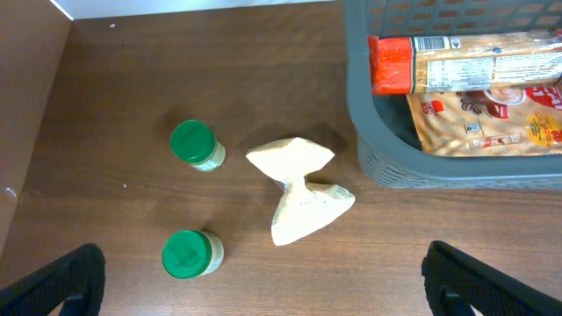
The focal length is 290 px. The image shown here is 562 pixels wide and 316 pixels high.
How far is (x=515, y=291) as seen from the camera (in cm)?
6.5

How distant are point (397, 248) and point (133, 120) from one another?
539 mm

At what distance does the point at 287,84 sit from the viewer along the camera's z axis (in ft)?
1.795

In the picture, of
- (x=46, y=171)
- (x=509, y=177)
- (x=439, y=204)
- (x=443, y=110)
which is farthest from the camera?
(x=46, y=171)

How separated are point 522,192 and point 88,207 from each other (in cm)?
74.2

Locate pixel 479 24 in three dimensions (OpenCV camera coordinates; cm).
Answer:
(29.3, -20.1, 42.0)

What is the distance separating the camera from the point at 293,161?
442mm

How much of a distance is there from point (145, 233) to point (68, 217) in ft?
0.532

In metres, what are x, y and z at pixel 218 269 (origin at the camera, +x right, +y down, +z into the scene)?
(-0.105, 0.180, 0.464)

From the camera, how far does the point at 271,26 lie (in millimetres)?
593

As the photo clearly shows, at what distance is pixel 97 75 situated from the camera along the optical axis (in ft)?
2.015

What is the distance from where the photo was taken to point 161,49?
611mm

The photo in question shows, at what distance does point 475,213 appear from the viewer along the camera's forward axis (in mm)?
440

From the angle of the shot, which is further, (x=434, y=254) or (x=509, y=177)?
(x=509, y=177)

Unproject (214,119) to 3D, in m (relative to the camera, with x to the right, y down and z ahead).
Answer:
(-0.129, -0.074, 0.545)

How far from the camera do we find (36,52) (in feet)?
1.910

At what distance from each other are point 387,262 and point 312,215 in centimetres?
14.0

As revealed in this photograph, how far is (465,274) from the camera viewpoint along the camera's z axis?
0.259ft

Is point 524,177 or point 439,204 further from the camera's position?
point 439,204

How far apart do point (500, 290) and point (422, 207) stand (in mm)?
423

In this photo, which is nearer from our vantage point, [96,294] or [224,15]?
[96,294]

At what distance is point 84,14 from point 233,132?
18.82 inches

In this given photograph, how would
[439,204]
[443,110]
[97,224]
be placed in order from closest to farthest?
1. [443,110]
2. [439,204]
3. [97,224]
